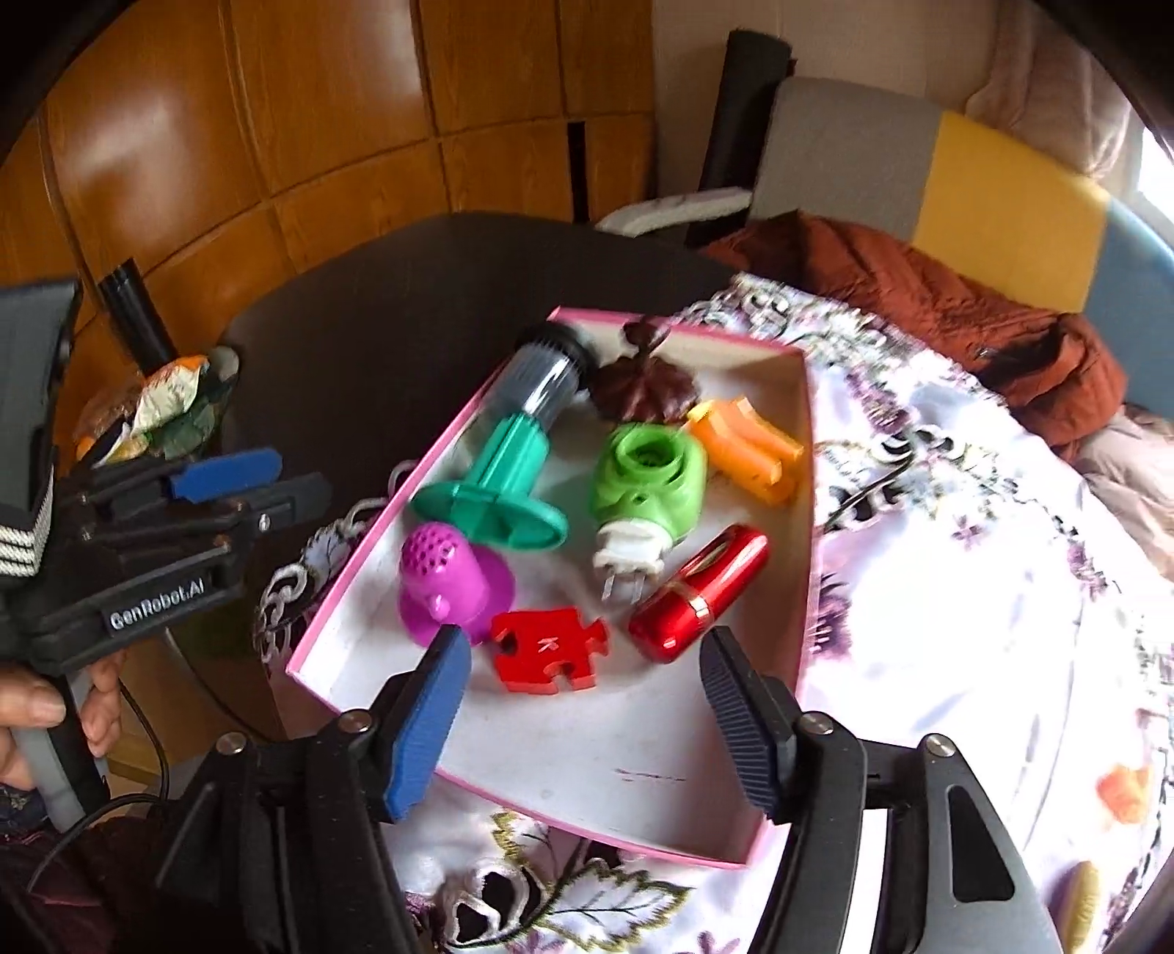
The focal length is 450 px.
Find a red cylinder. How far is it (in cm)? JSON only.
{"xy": [698, 595], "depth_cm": 16.9}
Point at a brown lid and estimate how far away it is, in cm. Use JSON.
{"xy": [643, 382], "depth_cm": 23.4}
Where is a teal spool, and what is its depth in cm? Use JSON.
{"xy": [492, 492], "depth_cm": 19.2}
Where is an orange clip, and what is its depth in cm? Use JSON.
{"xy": [749, 448], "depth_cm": 21.4}
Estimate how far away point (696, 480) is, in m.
0.194
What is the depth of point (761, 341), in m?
0.279
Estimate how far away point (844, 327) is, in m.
0.331
